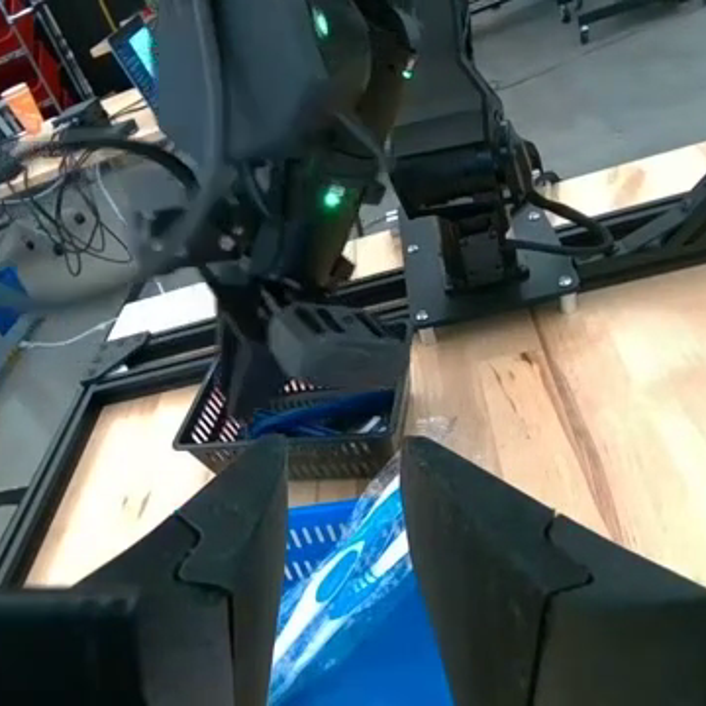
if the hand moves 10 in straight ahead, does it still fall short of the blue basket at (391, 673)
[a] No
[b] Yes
a
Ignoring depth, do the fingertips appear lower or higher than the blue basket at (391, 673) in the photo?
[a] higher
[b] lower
a
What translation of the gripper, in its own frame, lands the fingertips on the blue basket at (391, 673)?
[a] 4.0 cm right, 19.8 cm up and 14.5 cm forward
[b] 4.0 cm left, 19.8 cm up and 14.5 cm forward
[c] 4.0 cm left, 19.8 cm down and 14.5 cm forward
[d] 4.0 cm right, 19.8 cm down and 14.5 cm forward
d
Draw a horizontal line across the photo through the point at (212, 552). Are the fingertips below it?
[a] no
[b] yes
a
